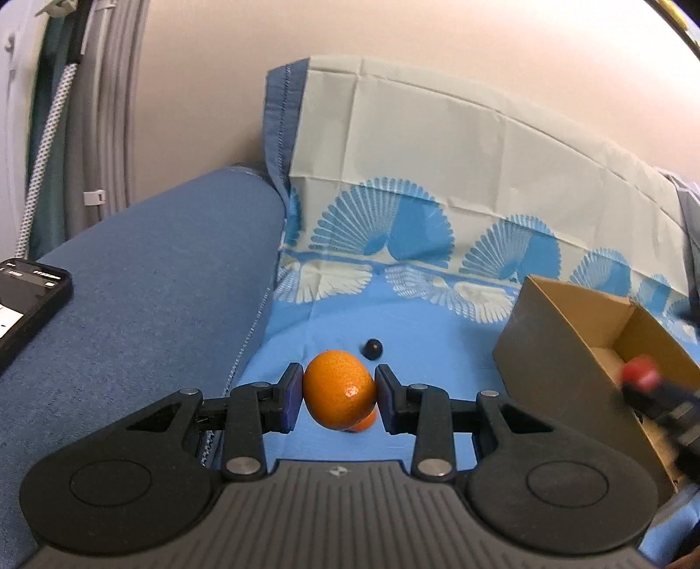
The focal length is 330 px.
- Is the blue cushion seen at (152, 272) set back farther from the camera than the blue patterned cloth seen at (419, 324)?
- No.
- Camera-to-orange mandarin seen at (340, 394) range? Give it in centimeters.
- I'd say 12.9 centimetres.
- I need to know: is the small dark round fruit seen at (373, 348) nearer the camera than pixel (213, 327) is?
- No.
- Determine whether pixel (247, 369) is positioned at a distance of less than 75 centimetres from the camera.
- Yes.
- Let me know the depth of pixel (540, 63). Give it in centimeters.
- Estimated at 57.6 centimetres.
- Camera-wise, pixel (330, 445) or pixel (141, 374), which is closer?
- Pixel (141, 374) sits closer.
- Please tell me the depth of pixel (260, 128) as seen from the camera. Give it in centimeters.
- 69.6 centimetres.
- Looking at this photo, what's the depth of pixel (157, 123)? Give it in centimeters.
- The depth is 67.7 centimetres.
